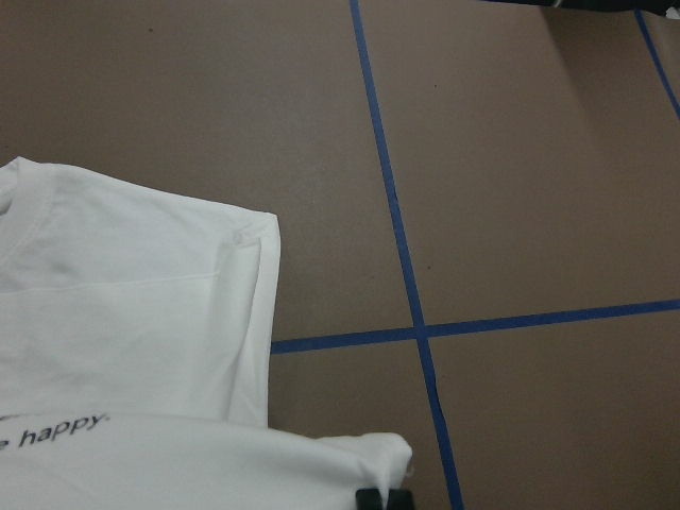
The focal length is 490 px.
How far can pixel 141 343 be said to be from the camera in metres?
0.362

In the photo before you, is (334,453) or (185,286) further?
(185,286)

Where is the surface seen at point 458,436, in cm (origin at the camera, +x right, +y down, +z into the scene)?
(9.2, 14.4, 38.8)

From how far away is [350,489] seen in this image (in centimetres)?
21.7

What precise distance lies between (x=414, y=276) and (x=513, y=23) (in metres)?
0.379

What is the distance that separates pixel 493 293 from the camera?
446mm

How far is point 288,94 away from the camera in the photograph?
1.602 feet

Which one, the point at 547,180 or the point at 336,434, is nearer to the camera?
the point at 336,434

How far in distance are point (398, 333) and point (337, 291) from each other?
0.204 feet

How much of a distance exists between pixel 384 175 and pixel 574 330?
22.7 cm

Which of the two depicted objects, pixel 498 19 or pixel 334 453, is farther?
pixel 498 19

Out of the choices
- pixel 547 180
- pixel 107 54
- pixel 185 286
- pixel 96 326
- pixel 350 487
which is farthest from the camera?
pixel 547 180

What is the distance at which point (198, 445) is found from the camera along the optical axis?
237mm

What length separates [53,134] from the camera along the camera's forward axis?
417 mm

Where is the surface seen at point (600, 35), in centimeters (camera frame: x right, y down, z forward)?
(33.6, -28.2, 63.5)

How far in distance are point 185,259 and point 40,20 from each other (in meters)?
0.282

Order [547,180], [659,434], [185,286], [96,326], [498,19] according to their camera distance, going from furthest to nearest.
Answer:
[498,19]
[547,180]
[659,434]
[185,286]
[96,326]

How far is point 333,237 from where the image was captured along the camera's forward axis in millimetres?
435

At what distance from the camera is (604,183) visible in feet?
1.741

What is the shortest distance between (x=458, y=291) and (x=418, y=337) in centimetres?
6.0

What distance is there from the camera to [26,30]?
45.3cm

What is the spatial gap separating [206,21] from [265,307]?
0.312 metres

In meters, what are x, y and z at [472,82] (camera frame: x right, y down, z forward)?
(0.147, -0.192, 0.550)
